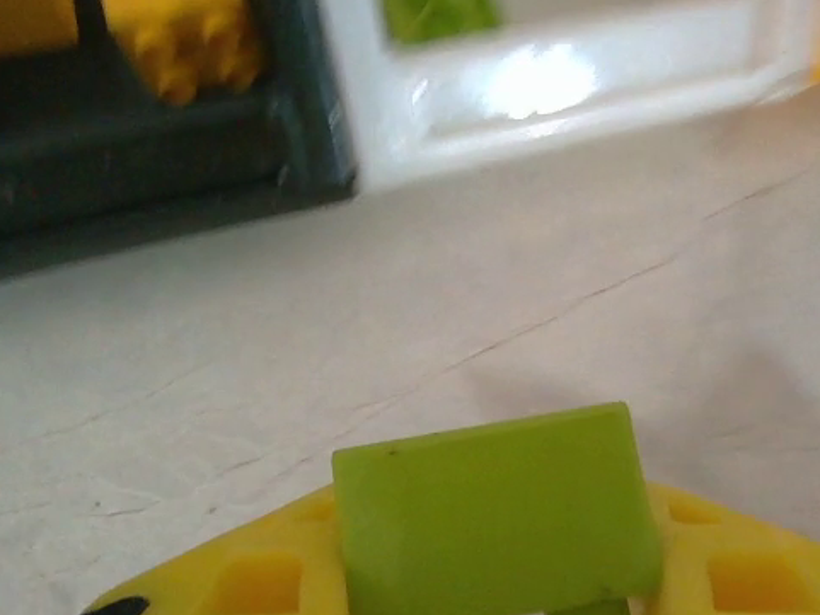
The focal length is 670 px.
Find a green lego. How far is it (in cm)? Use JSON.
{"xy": [507, 520], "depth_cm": 6.6}
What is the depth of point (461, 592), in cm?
6.4
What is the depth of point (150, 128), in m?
0.13
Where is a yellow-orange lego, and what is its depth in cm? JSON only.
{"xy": [19, 0], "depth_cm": 16.5}
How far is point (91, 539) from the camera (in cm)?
14.8
